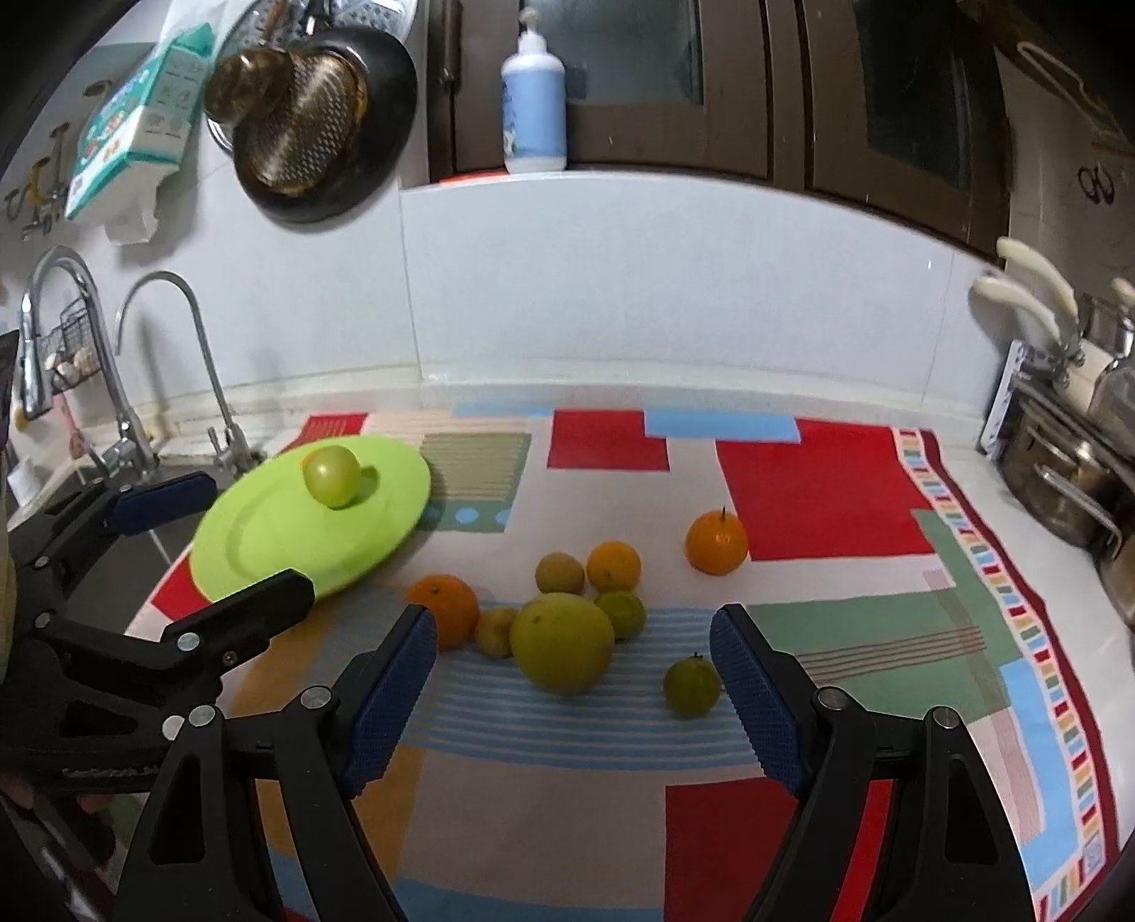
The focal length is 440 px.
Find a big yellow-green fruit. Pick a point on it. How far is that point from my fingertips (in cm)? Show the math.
Where the fingertips would meet: pixel (577, 608), depth ≈ 12.9 cm
Big yellow-green fruit: pixel (561, 635), depth ≈ 18.4 cm
Forward = object depth − fingertip depth = 18.4 − 12.9 = 5.5 cm
Right of the fingertips ≈ -0.6 cm
Down from the fingertips ≈ 2.8 cm
Straight-line distance = √(forward² + right² + down²) = √(5.5² + (-0.6)² + 2.8²) = 6.2 cm
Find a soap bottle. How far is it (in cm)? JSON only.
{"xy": [545, 116], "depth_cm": 28.8}
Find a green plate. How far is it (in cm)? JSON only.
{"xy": [266, 526], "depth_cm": 30.0}
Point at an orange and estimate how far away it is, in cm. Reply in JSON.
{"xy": [447, 596], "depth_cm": 21.6}
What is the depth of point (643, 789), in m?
0.160
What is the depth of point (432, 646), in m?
0.108
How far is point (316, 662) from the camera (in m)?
0.208
